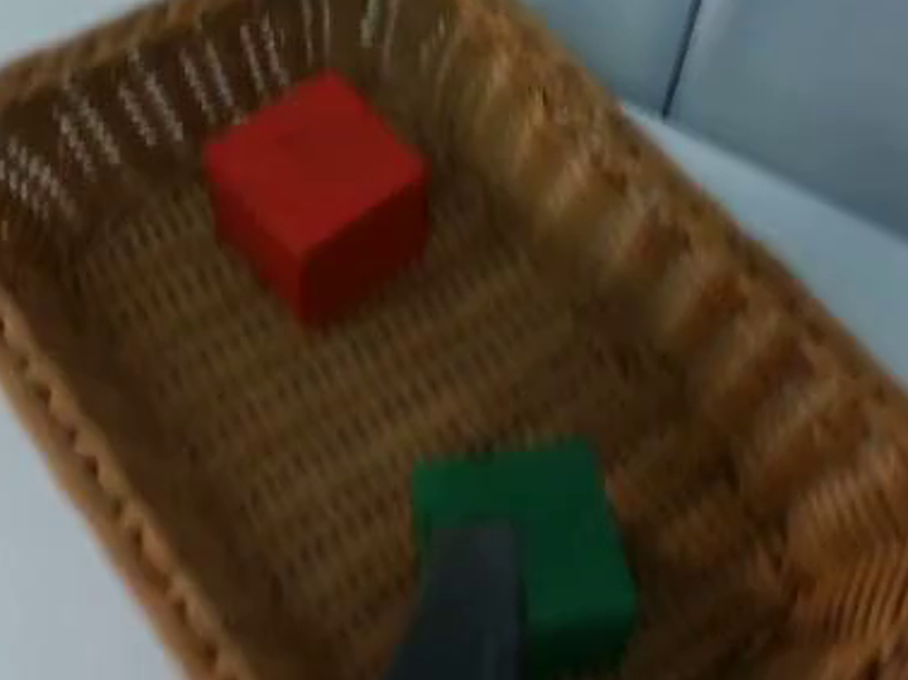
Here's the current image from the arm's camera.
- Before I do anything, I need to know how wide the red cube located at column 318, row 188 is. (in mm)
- Around 68 millimeters
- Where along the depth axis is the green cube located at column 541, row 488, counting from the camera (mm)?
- Around 380 millimeters
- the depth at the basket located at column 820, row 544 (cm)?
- Around 41.7 centimeters
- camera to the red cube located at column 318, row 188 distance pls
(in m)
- Around 0.429 meters
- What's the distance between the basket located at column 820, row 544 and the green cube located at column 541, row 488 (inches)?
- Around 3.6 inches
